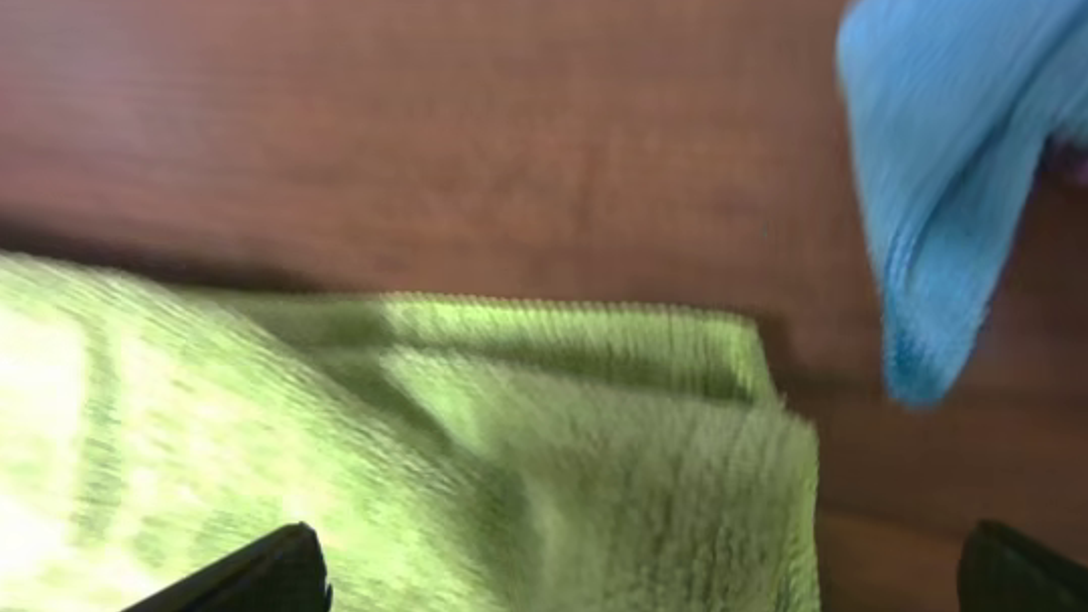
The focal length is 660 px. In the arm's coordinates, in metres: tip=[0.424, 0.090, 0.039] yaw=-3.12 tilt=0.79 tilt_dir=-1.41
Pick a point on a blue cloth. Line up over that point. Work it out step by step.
Blue cloth: pixel (994, 65)
Where the gripper would land: (655, 579)
Offset right in the image ≈ 0.070 m
Offset up in the image ≈ 0.096 m
Image right, in the arm's axes = (cos(yaw), sin(yaw)) = (cos(-3.12), sin(-3.12)) = (-1.000, -0.022)
Image up, in the arm's axes = (-sin(yaw), cos(yaw)) = (0.022, -1.000)
Move = offset right · image right + offset up · image up = 0.070 · (-1.000, -0.022) + 0.096 · (0.022, -1.000) = (-0.068, -0.098) m
Goal = tip + move = (0.424, 0.090) + (-0.068, -0.098) = (0.356, -0.008) m
Length of the move = √((-0.068)² + (-0.098)²) = 0.119 m
Lined up already (within 0.02 m)? 0.119 ≥ 0.02, so no
